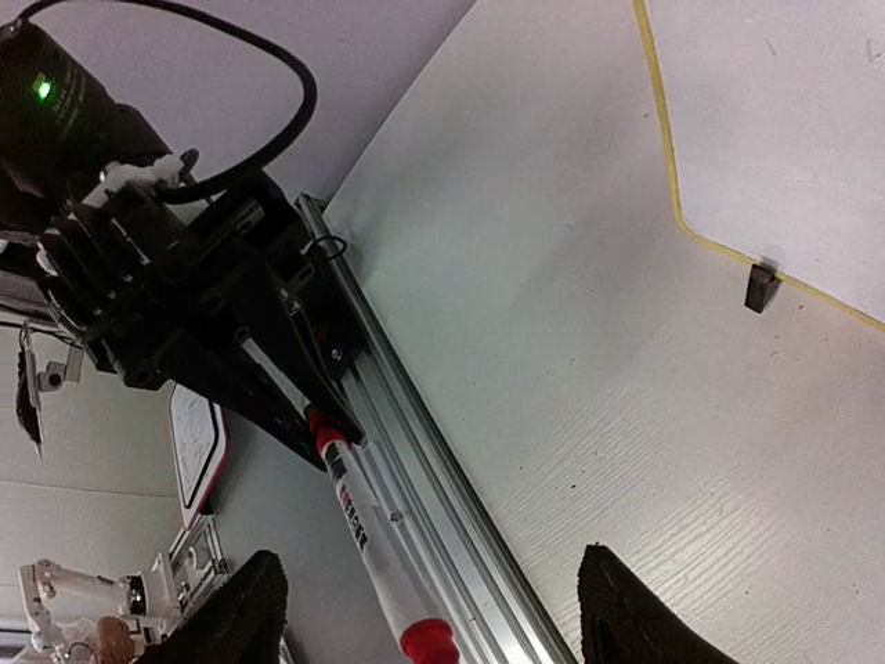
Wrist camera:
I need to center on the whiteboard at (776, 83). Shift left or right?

right

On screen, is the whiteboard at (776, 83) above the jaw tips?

yes

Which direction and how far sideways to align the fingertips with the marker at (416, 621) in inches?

left by 0.2

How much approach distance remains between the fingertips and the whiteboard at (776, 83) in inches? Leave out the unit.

4.6

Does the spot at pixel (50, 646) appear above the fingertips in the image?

no

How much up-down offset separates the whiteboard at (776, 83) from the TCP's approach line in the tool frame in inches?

up by 4.6

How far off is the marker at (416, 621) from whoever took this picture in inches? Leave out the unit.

3.2

